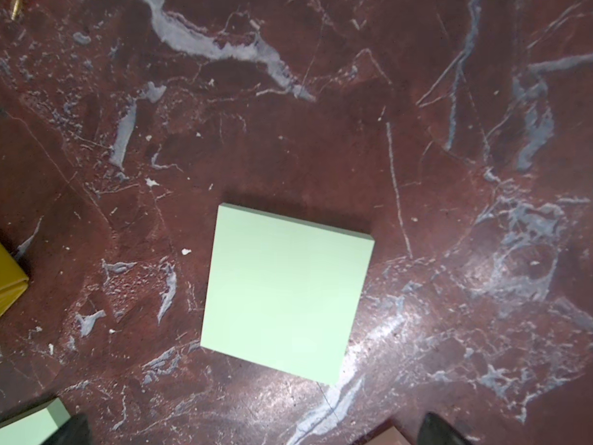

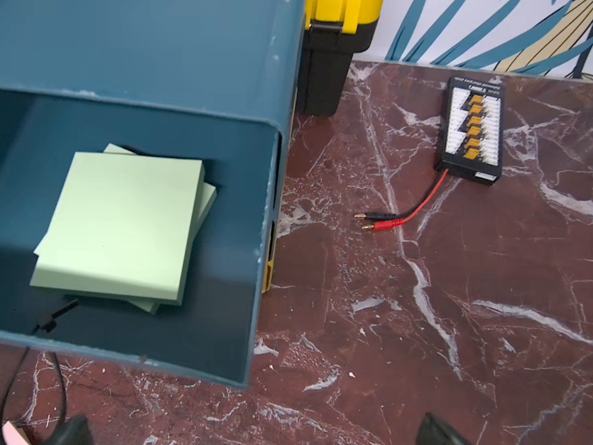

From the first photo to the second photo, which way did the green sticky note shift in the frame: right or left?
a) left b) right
a

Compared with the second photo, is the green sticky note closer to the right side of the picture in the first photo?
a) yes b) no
a

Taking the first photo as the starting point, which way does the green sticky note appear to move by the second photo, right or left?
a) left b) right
a

